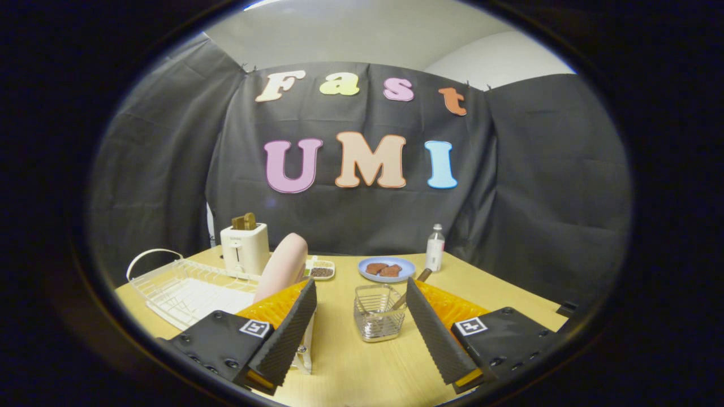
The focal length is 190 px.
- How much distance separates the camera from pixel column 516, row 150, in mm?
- I'd say 777 mm.
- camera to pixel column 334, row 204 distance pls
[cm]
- Depth: 88.6 cm.
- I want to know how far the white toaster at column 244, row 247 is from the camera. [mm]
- Its depth is about 421 mm.
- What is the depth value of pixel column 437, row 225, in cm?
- Maybe 64.6 cm.
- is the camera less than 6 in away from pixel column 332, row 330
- no
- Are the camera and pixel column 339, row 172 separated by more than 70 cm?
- yes
